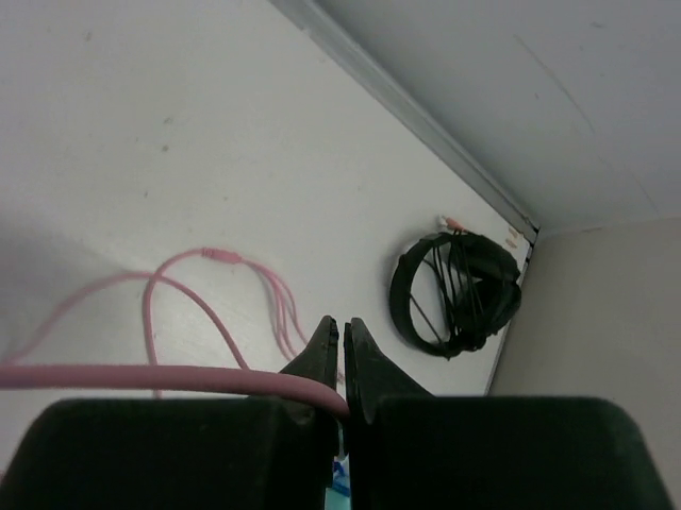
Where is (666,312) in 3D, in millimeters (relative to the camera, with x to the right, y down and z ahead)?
(426, 73, 549)

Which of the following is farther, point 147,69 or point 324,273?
point 324,273

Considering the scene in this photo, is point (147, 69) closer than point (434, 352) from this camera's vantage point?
Yes

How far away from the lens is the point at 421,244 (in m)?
0.513

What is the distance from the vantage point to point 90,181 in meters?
0.353

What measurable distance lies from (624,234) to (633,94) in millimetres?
262

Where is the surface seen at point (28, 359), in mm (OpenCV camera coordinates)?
(-250, 80, 326)

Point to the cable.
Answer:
(160, 375)

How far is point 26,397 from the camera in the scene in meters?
0.325

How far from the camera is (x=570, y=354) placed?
24.57 inches

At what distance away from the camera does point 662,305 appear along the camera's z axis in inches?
21.95

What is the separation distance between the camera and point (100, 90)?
358 mm

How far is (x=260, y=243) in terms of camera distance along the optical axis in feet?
1.428

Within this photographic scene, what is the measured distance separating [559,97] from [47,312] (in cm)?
57.9

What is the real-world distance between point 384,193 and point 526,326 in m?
0.372

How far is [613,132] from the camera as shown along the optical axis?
51.5 cm

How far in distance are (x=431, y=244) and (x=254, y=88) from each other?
267 millimetres

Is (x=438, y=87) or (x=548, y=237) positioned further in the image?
(x=548, y=237)
